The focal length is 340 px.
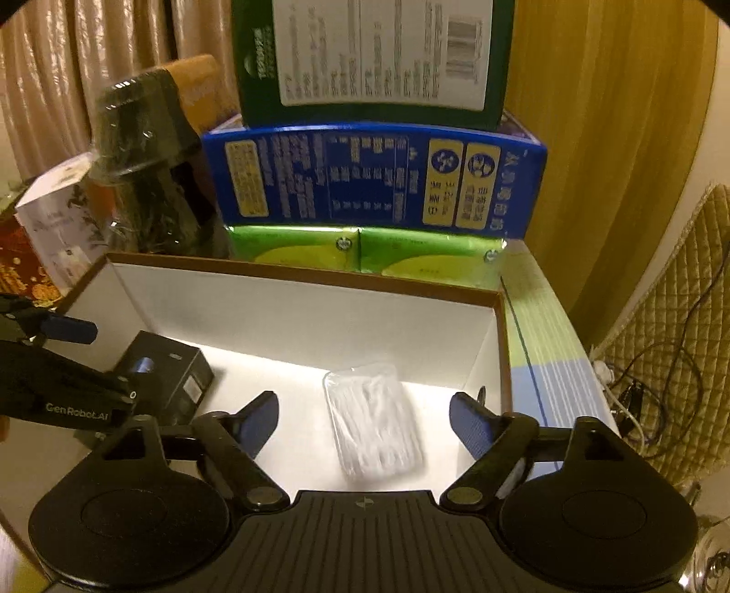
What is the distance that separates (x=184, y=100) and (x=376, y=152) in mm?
181

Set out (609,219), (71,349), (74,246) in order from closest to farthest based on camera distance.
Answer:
1. (71,349)
2. (74,246)
3. (609,219)

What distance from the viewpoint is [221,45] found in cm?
87.5

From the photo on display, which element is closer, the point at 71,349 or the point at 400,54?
the point at 400,54

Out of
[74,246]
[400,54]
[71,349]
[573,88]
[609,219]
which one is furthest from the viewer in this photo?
[609,219]

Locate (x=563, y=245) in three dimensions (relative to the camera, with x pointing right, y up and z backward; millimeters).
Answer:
(378, 134, -558)

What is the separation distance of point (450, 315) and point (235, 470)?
182 mm

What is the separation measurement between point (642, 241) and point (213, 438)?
841 millimetres

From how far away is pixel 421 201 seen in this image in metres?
0.266

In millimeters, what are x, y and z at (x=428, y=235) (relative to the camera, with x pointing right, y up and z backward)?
(56, 70, -287)

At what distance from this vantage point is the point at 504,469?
65mm

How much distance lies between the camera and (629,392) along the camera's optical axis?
529 mm

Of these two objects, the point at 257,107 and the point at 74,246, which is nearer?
the point at 257,107

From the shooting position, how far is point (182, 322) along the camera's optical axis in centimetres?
29.9

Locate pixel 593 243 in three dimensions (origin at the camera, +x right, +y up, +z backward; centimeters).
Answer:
(46.0, 14.5, -55.9)

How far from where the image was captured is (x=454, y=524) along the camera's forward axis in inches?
1.94

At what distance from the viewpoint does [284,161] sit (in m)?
0.251

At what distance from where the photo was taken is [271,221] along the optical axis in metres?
0.297

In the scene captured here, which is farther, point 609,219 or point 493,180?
point 609,219

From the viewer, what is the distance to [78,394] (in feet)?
0.402

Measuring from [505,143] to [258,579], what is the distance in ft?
0.897

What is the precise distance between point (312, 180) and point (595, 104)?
0.458 metres

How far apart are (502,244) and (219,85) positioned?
1.095ft
